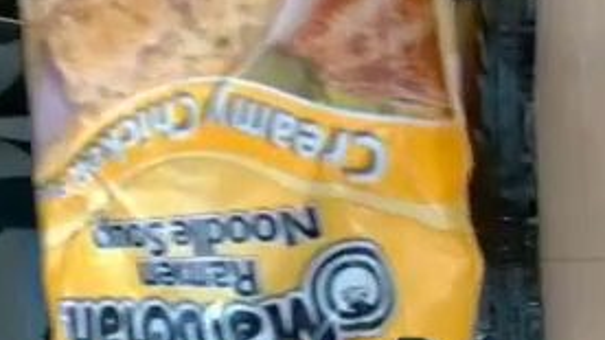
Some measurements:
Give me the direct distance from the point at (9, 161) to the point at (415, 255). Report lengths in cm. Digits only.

75.0

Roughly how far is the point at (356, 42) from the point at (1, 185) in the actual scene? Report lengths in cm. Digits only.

72.6

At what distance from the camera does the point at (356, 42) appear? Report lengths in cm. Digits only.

13.5

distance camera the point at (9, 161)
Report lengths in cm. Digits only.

79.3

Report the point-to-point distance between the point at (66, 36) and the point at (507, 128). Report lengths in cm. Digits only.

11.1

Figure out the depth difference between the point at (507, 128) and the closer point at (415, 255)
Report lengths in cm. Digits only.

3.4

